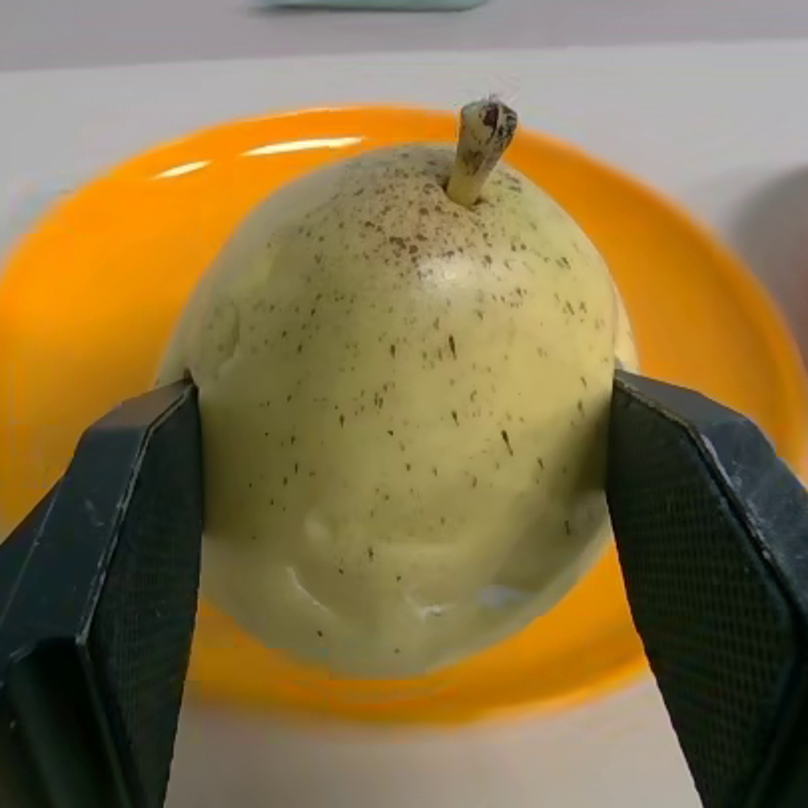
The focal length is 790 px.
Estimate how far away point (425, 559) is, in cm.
8.9
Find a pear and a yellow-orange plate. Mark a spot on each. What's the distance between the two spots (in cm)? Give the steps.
Pear: pixel (402, 400), depth ≈ 8.6 cm
Yellow-orange plate: pixel (70, 310), depth ≈ 20.7 cm
Offset in the image plane ≈ 7.7 cm
Depth offset = 20.7 − 8.6 = 12.1 cm
Straight-line distance = √(offset in the image plane² + depth offset²) = √(7.7² + 12.1²) = 14.3 cm
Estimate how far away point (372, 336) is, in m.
0.086
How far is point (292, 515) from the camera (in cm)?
9.0
